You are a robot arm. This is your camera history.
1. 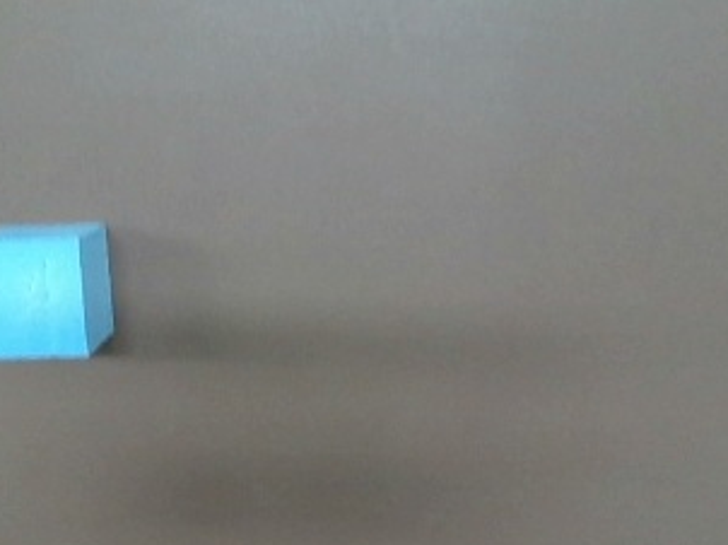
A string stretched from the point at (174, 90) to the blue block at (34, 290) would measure 125 mm.
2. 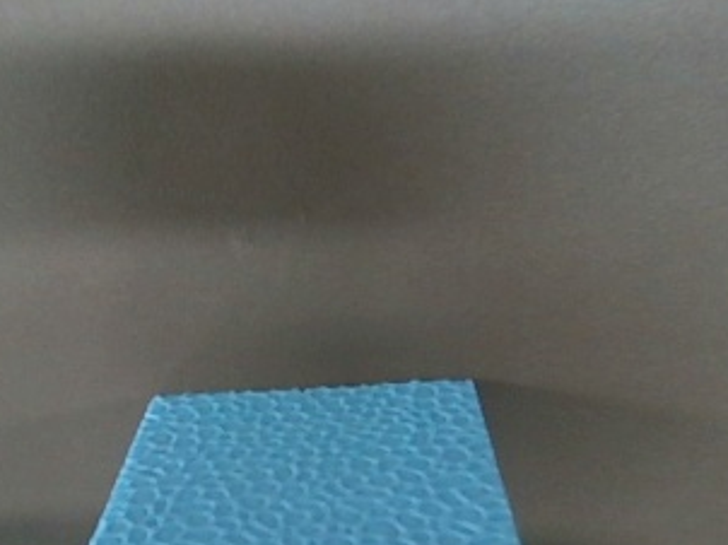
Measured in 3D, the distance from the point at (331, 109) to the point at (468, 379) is 51 mm.
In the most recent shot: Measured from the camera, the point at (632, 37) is 140 mm away.
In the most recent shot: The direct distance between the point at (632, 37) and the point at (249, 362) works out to 77 mm.
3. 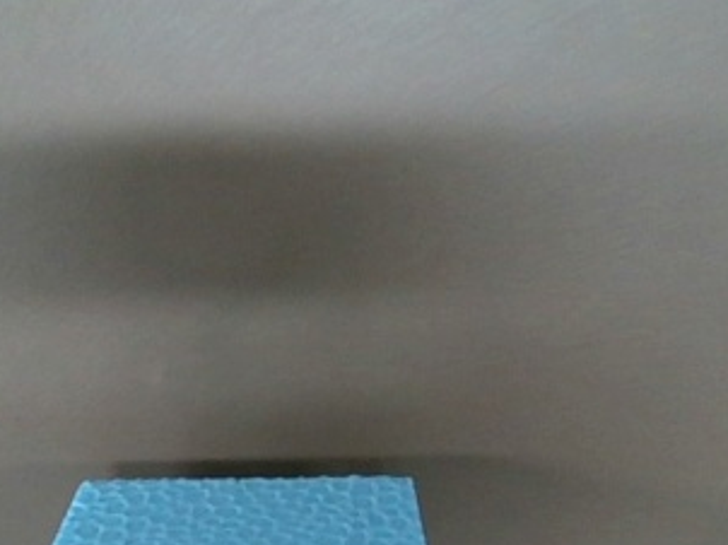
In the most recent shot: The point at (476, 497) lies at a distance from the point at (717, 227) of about 62 mm.
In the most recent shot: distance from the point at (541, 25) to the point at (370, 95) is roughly 27 mm
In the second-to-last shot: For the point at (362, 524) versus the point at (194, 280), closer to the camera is the point at (362, 524).
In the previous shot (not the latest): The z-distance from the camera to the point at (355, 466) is 140 mm.
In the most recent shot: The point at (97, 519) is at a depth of 147 mm.
